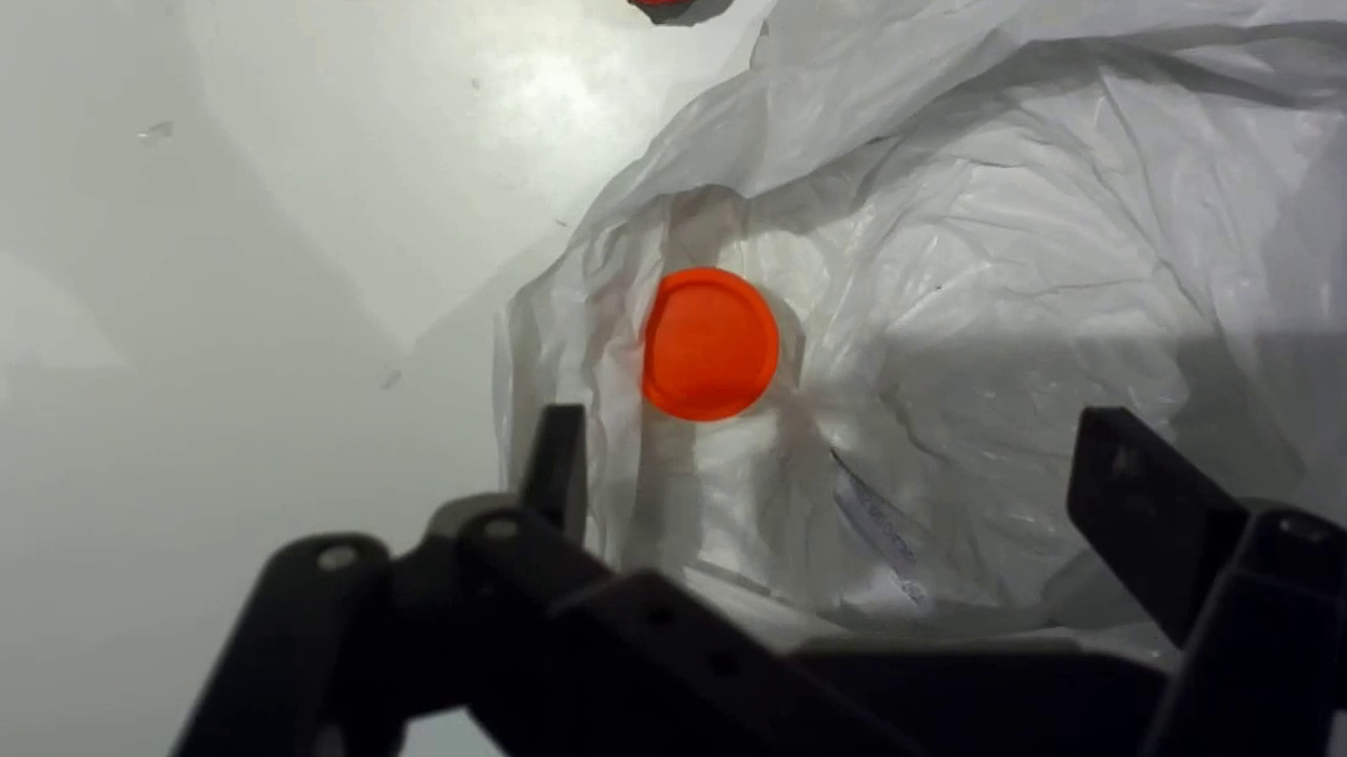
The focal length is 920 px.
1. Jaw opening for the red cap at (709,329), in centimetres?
About 4.4 centimetres across.
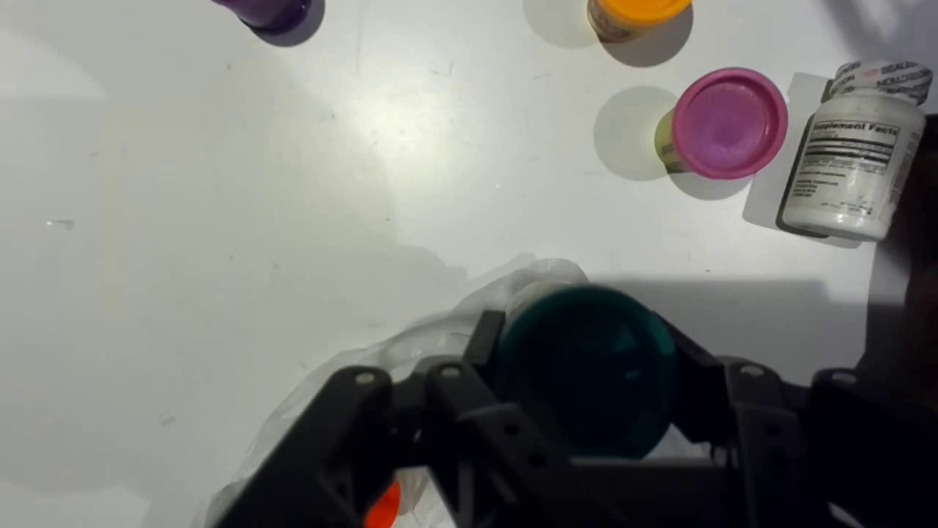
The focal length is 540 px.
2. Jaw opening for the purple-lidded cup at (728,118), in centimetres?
About 5.2 centimetres across.
